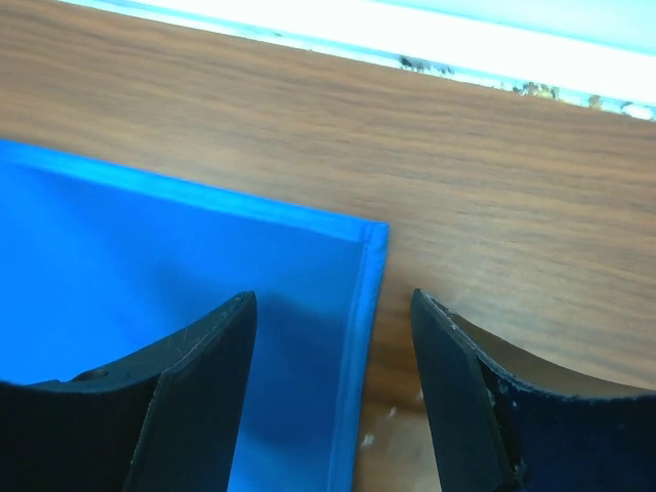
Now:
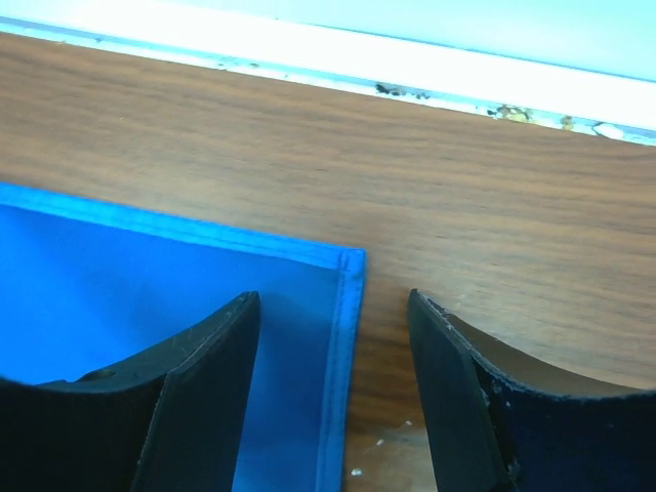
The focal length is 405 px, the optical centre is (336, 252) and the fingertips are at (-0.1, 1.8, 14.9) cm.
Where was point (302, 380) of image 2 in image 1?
[321, 352]
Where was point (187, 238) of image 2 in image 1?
[209, 206]
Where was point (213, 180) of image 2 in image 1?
[236, 149]
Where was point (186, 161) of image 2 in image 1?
[209, 129]
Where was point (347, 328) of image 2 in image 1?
[367, 302]
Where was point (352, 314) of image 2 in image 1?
[372, 287]
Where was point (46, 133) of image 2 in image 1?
[73, 98]
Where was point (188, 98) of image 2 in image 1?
[212, 66]
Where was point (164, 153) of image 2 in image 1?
[188, 120]
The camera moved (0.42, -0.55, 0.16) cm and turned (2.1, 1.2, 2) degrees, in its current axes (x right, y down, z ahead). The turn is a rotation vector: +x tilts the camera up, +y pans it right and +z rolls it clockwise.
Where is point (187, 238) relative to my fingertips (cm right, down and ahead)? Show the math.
In image 1: (209, 206)
Lens distortion: small
With the camera's turn undone = (209, 206) rotated by (-2.1, -1.2, -2) degrees = (199, 225)
Parallax in y = 225 - 238 = -13 px
Pixels from centre = 225 - 252 = -27 px
Depth = (focal length * move down - pixels from centre * move ahead) / parallax = (405 * (-0.55) - (-27) * 0.16) / (-13) = (-222.75 - (-4.32)) / (-13) = -218.43 / (-13) = 16.8 cm
Right of the camera = (x - centre x) * depth / focal length = (187 - 336) * 16.8 / 405 = -6.2 cm
Down from the camera = (y - centre y) * depth / focal length = (238 - 252) * 16.8 / 405 = -0.6 cm
From the fingertips = (right, down, depth) - fingertips = (-6.2, -0.6, 16.8) - (-0.1, 1.8, 14.9) = (-6.1, -2.4, 1.9) cm
Between the fingers? no
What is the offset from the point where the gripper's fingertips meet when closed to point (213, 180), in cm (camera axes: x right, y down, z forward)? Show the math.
In image 1: (236, 149)
Lens distortion: small
With the camera's turn undone = (236, 149) rotated by (-2.1, -1.2, -2) degrees = (225, 168)
Parallax in x = 225 - 213 = 12 px
Pixels from centre = 225 - 336 = -111 px
Depth = (focal length * move right - pixels from centre * move ahead) / parallax = (405 * 0.42 - (-111) * 0.16) / 12 = (170.1 - (-17.76)) / 12 = 187.86 / 12 = 15.7 cm
Right of the camera = (x - centre x) * depth / focal length = (213 - 336) * 15.7 / 405 = -4.8 cm
Down from the camera = (y - centre y) * depth / focal length = (180 - 252) * 15.7 / 405 = -2.8 cm
From the fingertips = (right, down, depth) - fingertips = (-4.8, -2.8, 15.7) - (-0.1, 1.8, 14.9) = (-4.7, -4.6, 0.8) cm
Between the fingers? no
